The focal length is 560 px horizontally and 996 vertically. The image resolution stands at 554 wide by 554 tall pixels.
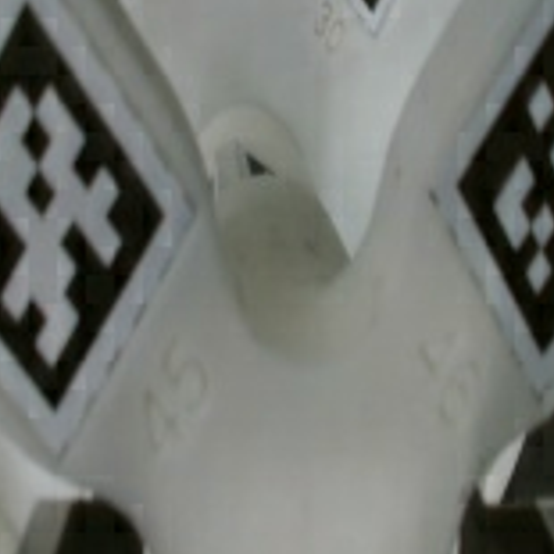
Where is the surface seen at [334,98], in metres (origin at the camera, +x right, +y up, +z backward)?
(0.018, 0.031, -0.174)

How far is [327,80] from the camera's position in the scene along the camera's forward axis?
0.172 m

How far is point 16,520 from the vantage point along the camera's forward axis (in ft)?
0.605

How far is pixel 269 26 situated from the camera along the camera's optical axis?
0.549 feet

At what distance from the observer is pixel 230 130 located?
0.168 m

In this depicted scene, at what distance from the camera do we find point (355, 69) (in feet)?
0.567

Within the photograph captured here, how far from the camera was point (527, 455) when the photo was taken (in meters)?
0.213

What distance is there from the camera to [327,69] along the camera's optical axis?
0.564ft

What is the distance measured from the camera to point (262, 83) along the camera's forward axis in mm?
170

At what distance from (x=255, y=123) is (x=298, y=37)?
0.76 inches

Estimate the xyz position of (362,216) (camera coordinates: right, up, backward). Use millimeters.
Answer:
(28, 11, -183)

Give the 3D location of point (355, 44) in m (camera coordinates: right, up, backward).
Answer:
(0.024, 0.040, -0.171)

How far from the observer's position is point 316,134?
0.575 ft
